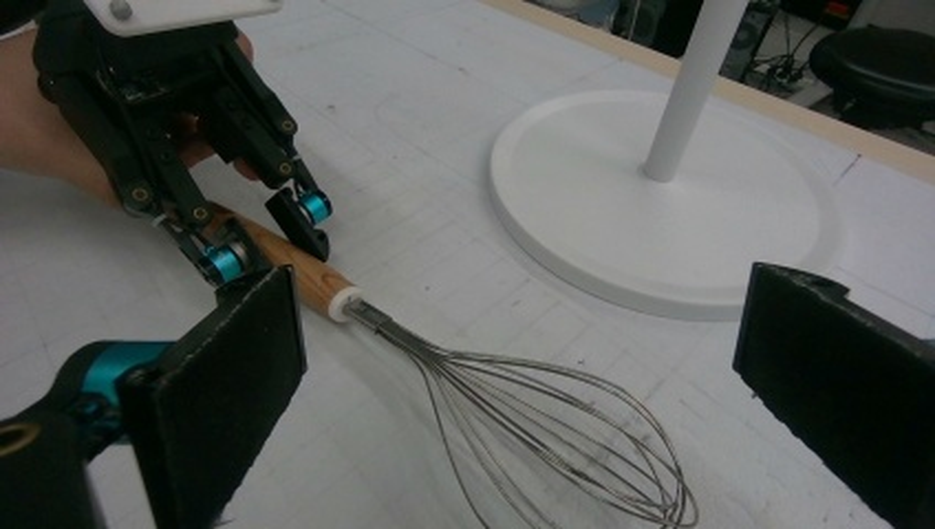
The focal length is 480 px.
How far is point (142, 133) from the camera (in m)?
0.195
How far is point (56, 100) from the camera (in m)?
0.186
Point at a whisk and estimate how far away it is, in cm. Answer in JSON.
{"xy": [556, 444], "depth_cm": 18.4}
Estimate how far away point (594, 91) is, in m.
0.361
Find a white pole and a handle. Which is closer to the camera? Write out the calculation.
White pole: pixel (693, 100), depth ≈ 25.0 cm
Handle: pixel (325, 289), depth ≈ 20.7 cm
Comparison: 20.7 < 25.0
Answer: handle
